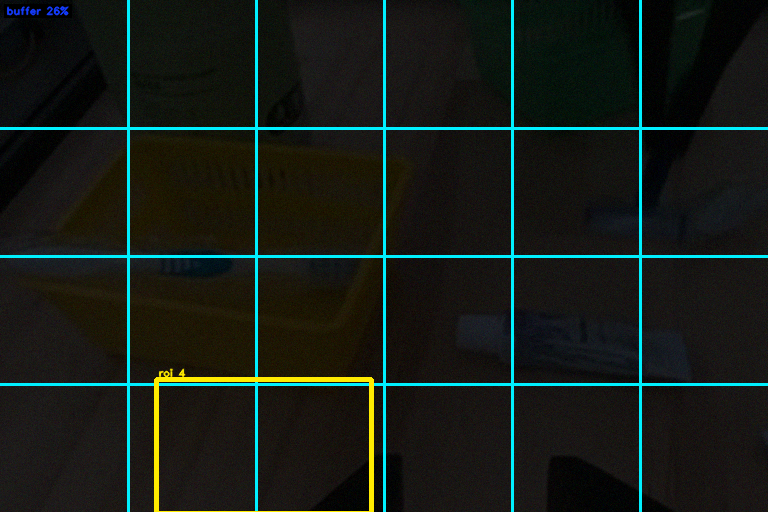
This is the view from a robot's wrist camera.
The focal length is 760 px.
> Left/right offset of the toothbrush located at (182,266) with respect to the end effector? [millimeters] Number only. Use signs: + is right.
-114
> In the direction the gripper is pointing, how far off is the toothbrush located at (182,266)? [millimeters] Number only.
240
